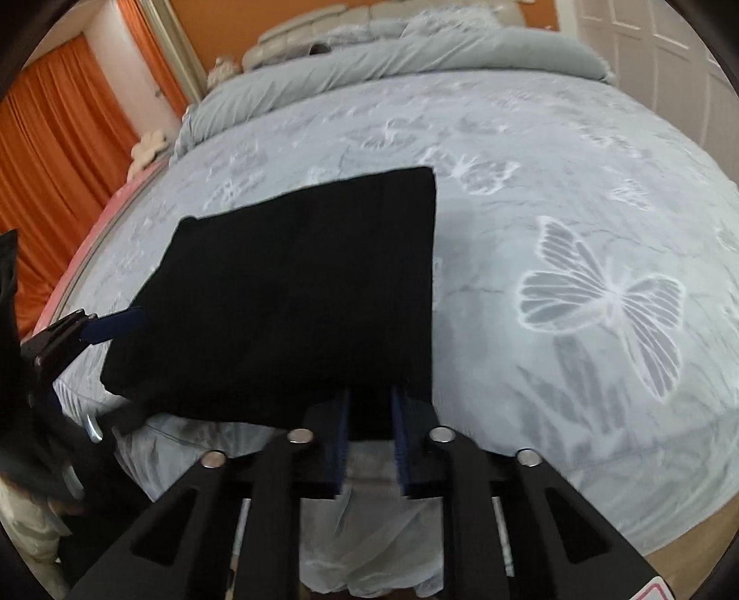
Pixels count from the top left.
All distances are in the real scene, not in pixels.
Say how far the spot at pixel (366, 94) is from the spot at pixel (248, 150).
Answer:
In the real scene, the spot at pixel (366, 94) and the spot at pixel (248, 150) are separated by 13.0 inches, point to point.
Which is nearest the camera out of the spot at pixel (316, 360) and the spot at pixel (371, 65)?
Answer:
When the spot at pixel (316, 360) and the spot at pixel (371, 65) are compared by distance to the camera, the closer is the spot at pixel (316, 360).
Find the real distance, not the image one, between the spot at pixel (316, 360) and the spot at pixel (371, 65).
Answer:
The spot at pixel (316, 360) and the spot at pixel (371, 65) sit about 38.6 inches from each other.
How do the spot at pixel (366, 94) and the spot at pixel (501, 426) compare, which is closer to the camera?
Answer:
Comparing the spot at pixel (366, 94) with the spot at pixel (501, 426), the nearer to the camera is the spot at pixel (501, 426).
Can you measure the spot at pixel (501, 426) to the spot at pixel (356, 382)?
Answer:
The vector from the spot at pixel (501, 426) to the spot at pixel (356, 382) has a length of 3.1 inches.
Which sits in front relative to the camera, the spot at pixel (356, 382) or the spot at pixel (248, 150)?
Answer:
In the comparison between the spot at pixel (356, 382) and the spot at pixel (248, 150), the closer to the camera is the spot at pixel (356, 382).
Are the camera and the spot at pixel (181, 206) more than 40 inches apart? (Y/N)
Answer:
N
